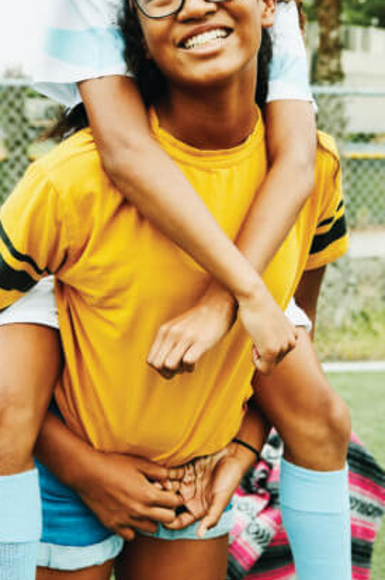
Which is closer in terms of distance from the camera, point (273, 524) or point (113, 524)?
point (113, 524)

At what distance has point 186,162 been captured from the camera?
4.93ft

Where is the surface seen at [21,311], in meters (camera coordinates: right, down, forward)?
(-0.29, 0.04, 1.56)

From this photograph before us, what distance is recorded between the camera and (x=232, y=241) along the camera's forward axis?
1.47 metres

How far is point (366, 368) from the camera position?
23.7ft

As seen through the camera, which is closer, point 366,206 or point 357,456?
point 357,456

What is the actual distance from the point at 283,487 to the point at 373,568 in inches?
88.8

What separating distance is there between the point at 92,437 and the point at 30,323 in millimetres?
230

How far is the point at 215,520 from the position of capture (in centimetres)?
162

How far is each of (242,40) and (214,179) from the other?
0.77 ft

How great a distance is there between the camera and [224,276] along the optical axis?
4.54ft

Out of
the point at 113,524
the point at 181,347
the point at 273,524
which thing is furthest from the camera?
the point at 273,524

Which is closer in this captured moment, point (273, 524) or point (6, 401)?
point (6, 401)

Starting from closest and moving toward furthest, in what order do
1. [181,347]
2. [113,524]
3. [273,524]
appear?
[181,347], [113,524], [273,524]

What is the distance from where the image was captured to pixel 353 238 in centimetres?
1236

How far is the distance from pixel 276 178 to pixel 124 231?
0.90 ft

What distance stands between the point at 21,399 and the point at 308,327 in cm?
64

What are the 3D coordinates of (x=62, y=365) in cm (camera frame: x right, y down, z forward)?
(-22, 13, 159)

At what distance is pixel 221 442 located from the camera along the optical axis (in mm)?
1675

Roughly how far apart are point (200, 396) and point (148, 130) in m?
0.46

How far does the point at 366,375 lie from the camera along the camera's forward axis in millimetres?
7032

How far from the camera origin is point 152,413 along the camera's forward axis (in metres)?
1.54

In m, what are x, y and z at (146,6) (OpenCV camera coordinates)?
(-0.07, -0.45, 1.42)
